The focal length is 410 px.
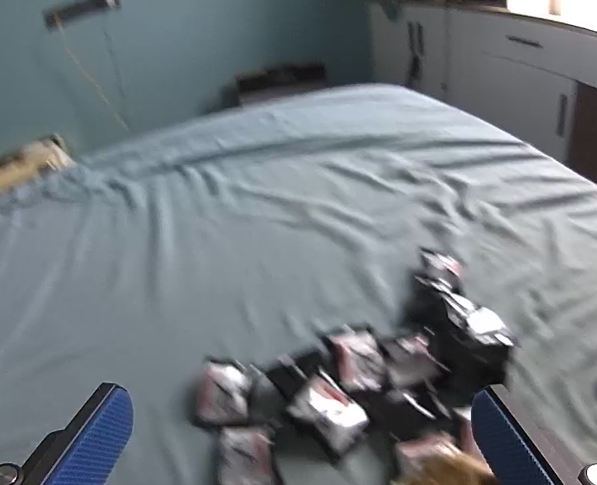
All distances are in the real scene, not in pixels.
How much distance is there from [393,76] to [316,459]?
1809 millimetres

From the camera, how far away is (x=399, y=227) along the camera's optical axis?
546 mm

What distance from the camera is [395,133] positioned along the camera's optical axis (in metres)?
0.799

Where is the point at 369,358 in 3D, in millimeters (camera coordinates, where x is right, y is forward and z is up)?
(64, 358, -104)

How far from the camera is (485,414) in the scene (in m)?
0.097

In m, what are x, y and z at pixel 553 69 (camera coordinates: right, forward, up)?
(0.808, 1.048, 0.565)

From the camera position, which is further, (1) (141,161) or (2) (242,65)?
(2) (242,65)

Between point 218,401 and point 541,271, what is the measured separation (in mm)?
404

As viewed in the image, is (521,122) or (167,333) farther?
(521,122)

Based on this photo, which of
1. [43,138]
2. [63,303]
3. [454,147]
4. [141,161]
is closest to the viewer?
[63,303]

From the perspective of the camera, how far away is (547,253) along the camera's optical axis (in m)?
0.471

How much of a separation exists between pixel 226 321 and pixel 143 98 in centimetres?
155.6

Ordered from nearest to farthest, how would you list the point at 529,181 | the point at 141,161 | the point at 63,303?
1. the point at 63,303
2. the point at 529,181
3. the point at 141,161

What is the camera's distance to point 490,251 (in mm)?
488

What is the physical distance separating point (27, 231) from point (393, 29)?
1.697 meters

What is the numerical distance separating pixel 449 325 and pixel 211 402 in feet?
0.763

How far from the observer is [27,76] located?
1.415 m

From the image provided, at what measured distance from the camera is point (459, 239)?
51.3 cm

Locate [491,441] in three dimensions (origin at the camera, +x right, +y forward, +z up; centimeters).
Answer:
(5.1, 9.1, -5.2)

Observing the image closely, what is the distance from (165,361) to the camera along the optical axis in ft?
1.293

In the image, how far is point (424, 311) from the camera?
0.406 meters

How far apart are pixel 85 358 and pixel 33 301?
0.556 feet

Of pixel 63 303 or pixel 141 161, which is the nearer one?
pixel 63 303
